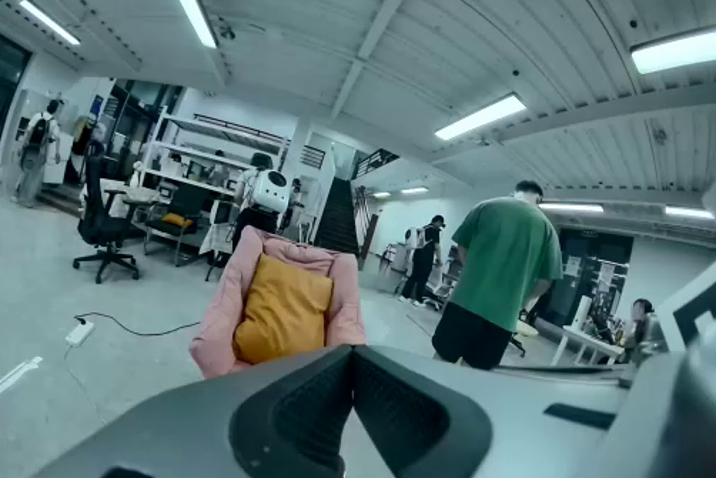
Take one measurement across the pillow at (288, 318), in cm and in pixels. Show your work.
Real span ~ 33.7 cm
Edges: (245, 305), (324, 330)
Span in pixels = sqrt((324 - 245)**2 + (330 - 305)**2) = 83 px
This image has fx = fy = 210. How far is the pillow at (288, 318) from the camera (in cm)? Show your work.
Distance = focal length * real span / span in pixels = 210 * 33.7 / 83 = 85.3 cm
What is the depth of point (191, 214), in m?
2.323
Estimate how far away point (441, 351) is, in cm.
103.2
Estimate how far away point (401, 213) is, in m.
5.664
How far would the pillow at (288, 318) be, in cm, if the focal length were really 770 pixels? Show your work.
Distance = focal length * real span / span in pixels = 770 * 33.7 / 83 = 312.6 cm
